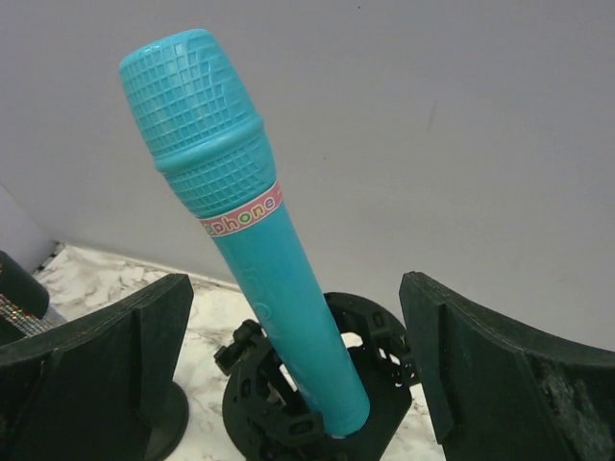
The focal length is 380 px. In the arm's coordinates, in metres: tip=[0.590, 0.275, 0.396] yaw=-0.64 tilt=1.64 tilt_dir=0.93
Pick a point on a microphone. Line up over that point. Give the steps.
Microphone: at (199, 122)
Where the gripper would land: (299, 308)
Gap right in the picture: about -0.026 m
Gap up in the picture: about 0.023 m
Picture right, in the arm's axes = (cos(yaw), sin(yaw)) = (cos(-0.64), sin(-0.64)) = (0.802, -0.597)
Picture up, in the arm's axes = (-sin(yaw), cos(yaw)) = (0.597, 0.802)
Move = gap right * picture right + gap up * picture up = -0.026 * (0.802, -0.597) + 0.023 * (0.597, 0.802) = (-0.007, 0.034) m
Goal = tip + move = (0.590, 0.275) + (-0.007, 0.034) = (0.583, 0.309) m
Distance to move = sqrt((-0.007)^2 + 0.034^2) = 0.035 m
Lined up already (within 0.02 m)? 0.035 >= 0.02, so no
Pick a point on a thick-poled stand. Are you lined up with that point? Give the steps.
Thick-poled stand: at (270, 423)
Where the gripper would land: (299, 308)
Gap right in the picture: about -0.018 m
Gap up in the picture: about -0.030 m
Picture right, in the arm's axes = (cos(yaw), sin(yaw)) = (cos(-0.64), sin(-0.64)) = (0.802, -0.597)
Picture up, in the arm's axes = (-sin(yaw), cos(yaw)) = (0.597, 0.802)
Move = gap right * picture right + gap up * picture up = -0.018 * (0.802, -0.597) + (-0.030) * (0.597, 0.802) = (-0.032, -0.013) m
Goal = tip + move = (0.590, 0.275) + (-0.032, -0.013) = (0.558, 0.262) m
Distance to move = sqrt((-0.032)^2 + (-0.013)^2) = 0.035 m
Lined up (within 0.02 m)? 0.035 >= 0.02, so no
